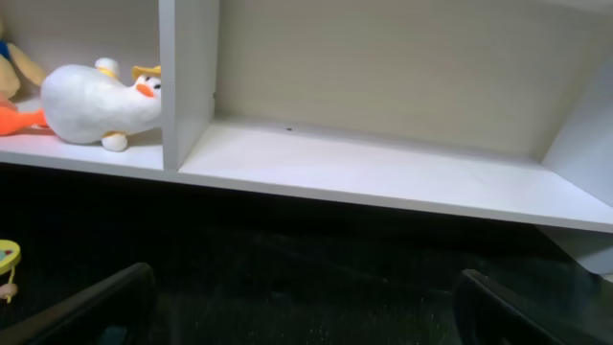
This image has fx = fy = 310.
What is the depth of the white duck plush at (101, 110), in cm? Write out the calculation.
Physical size ≈ 8.2 cm
Edge pixels: (101, 58), (101, 141)
Size in pixels = 141 − 58 = 83 px
Depth = focal length × physical size / size in pixels = 310 × 8.2 / 83 = 30.6 cm
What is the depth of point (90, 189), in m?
0.422
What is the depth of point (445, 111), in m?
0.498
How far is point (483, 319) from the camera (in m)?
0.082
